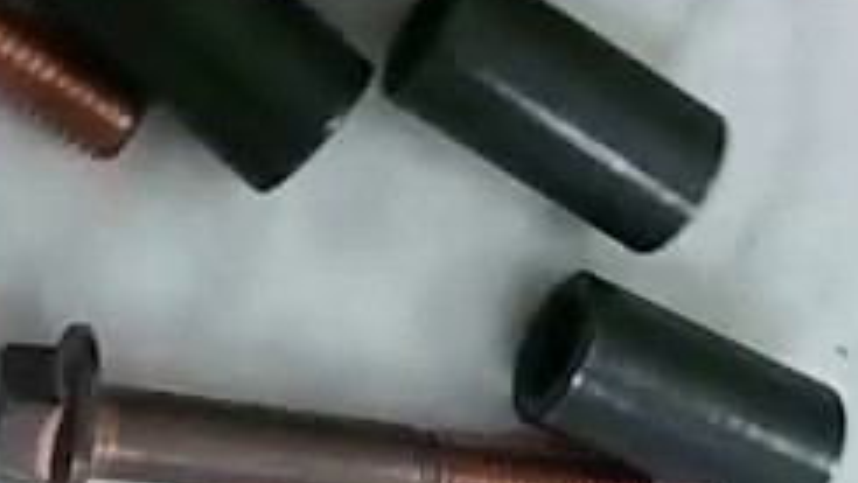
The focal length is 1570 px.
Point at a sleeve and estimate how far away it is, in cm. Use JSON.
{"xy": [681, 400], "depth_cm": 17.5}
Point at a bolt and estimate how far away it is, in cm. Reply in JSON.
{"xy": [278, 449], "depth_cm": 16.8}
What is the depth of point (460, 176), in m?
0.182
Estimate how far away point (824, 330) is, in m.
0.198
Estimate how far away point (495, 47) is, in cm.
16.4
